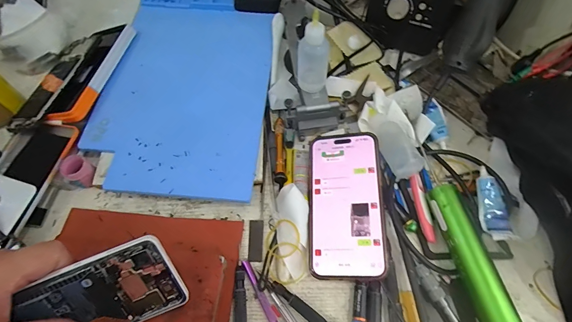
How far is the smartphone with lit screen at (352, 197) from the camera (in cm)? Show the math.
Endpoints: (348, 133), (348, 279)
Actual size ≈ 16.1 cm
Size in pixels = 279 - 133 = 146 px
Focal length ≈ 330 px
Depth = focal length × actual size / size in pixels = 330 × 16.1 / 146 = 36.4 cm
